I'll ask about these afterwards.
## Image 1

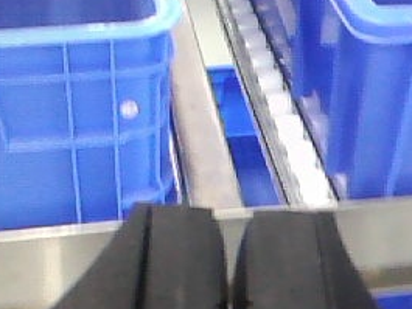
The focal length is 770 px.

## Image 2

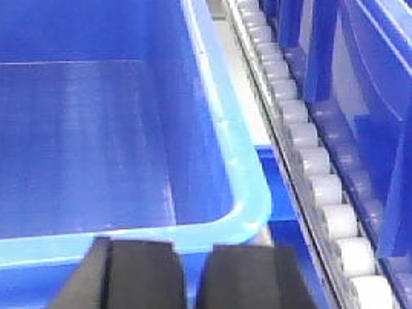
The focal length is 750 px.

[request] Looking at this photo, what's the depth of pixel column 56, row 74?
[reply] Around 0.652 m.
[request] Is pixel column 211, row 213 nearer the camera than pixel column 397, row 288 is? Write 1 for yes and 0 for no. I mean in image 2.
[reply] 1
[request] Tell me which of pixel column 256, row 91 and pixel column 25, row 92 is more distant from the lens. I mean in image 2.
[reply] Pixel column 256, row 91.
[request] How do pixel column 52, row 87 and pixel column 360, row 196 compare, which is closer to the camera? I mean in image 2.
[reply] Pixel column 360, row 196.
